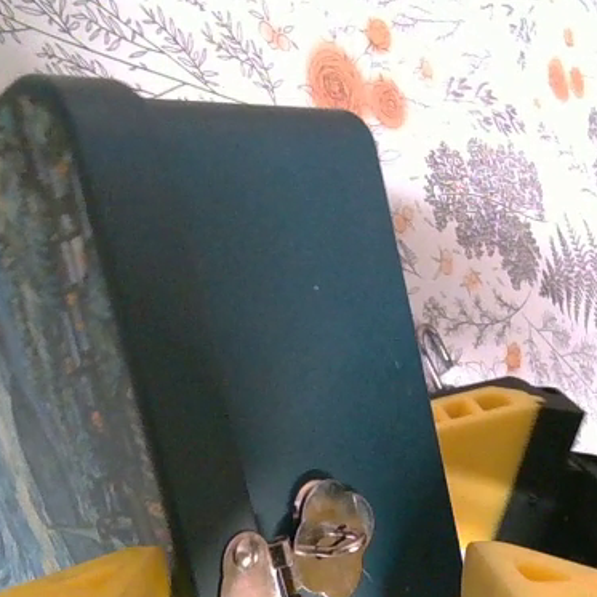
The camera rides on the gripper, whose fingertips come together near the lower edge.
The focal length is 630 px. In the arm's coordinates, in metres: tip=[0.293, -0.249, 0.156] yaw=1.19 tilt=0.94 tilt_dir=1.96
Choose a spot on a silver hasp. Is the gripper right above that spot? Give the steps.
Silver hasp: pixel (296, 573)
Spot straight below the gripper: (260, 560)
Gap right in the picture ≈ 0.008 m
Gap up in the picture ≈ -0.003 m
Picture right, in the arm's axes = (cos(yaw), sin(yaw)) = (cos(1.19), sin(1.19)) = (0.372, 0.928)
Picture up, in the arm's axes = (-sin(yaw), cos(yaw)) = (-0.928, 0.372)
Move = gap right · picture right + gap up · picture up = 0.008 · (0.372, 0.928) + (-0.003) · (-0.928, 0.372) = (0.006, 0.006) m
Target = tip + move = (0.293, -0.249) + (0.006, 0.006) = (0.299, -0.243) m
Length of the move = √(0.006² + 0.006²) = 0.008 m
Lined up (within 0.02 m)? 0.008 < 0.02, so yes
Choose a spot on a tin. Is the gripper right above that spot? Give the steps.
Tin: pixel (252, 280)
Spot straight below the gripper: (260, 560)
Gap right in the picture ≈ -0.001 m
Gap up in the picture ≈ 0.047 m
Picture right, in the arm's axes = (cos(yaw), sin(yaw)) = (cos(1.19), sin(1.19)) = (0.372, 0.928)
Picture up, in the arm's axes = (-sin(yaw), cos(yaw)) = (-0.928, 0.372)
Move = gap right · picture right + gap up · picture up = -0.001 · (0.372, 0.928) + 0.047 · (-0.928, 0.372) = (-0.044, 0.017) m
Target = tip + move = (0.293, -0.249) + (-0.044, 0.017) = (0.249, -0.232) m
Length of the move = √((-0.044)² + 0.017²) = 0.047 m
Lined up (within 0.02 m)? 0.047 ≥ 0.02, so no
